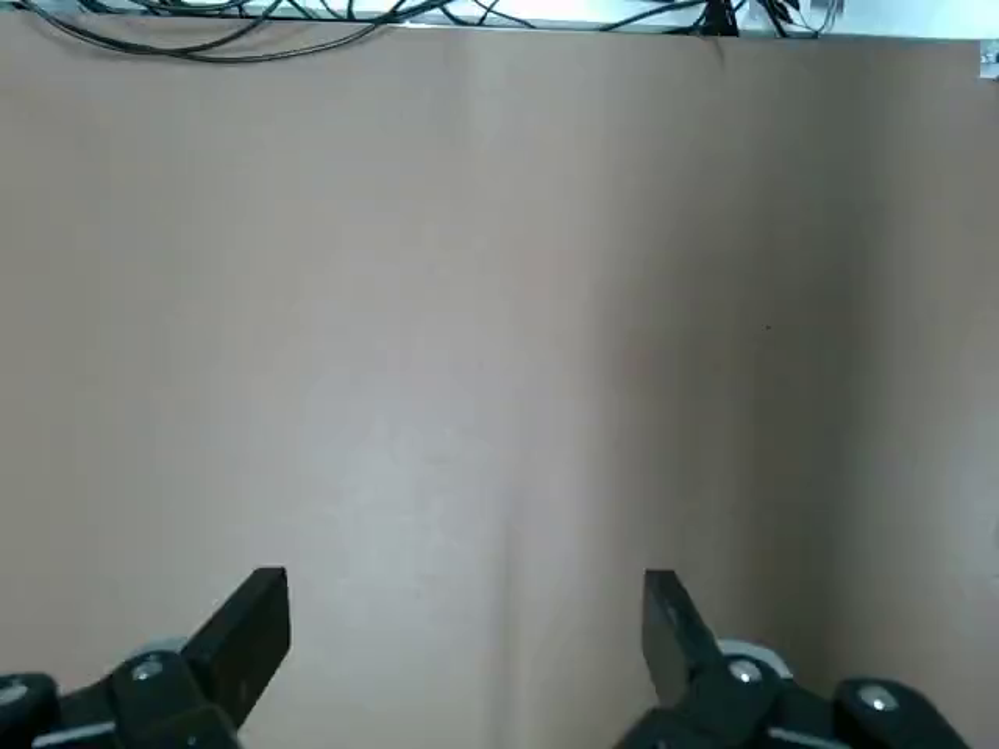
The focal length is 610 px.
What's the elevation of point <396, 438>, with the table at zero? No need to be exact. 0 millimetres.
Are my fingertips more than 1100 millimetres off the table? No.
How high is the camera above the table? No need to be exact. 638 millimetres.
